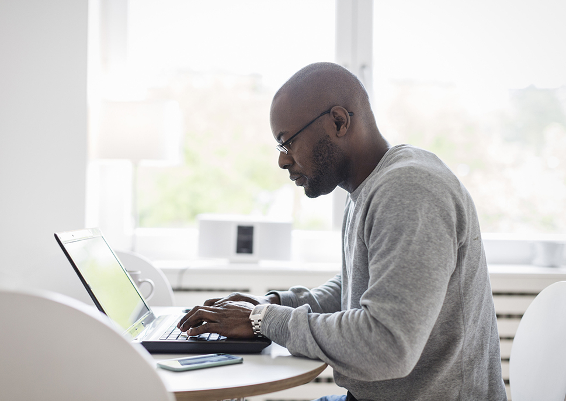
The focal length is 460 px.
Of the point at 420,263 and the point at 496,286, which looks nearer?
the point at 420,263

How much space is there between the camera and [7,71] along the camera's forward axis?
80.0 inches

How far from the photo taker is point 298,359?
0.94 m

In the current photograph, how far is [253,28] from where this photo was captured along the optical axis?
8.11 feet

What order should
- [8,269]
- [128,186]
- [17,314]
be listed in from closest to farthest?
[17,314], [8,269], [128,186]

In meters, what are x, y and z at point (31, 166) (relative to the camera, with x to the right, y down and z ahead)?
(-1.11, -0.15, 2.04)

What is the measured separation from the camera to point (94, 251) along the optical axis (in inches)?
45.1

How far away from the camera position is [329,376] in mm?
2068

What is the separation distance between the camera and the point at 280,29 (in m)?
2.48

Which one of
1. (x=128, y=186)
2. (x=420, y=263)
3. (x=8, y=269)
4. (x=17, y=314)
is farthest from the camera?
(x=128, y=186)

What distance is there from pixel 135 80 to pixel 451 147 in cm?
174

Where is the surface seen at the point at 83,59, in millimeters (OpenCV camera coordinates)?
(-896, -630, 2074)

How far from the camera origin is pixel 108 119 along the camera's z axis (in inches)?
79.2

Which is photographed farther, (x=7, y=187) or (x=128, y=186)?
(x=128, y=186)

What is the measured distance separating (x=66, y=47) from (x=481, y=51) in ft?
6.93

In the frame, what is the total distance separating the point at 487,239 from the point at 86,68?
2182 millimetres

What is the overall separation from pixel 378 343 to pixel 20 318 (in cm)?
55

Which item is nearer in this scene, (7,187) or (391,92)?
(7,187)

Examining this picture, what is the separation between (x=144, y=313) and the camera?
1.24 m

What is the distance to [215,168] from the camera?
248cm

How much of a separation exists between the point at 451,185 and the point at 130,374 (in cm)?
67

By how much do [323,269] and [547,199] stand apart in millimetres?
1398

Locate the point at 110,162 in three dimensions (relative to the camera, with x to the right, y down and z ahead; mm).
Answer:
(-766, -169, 2049)
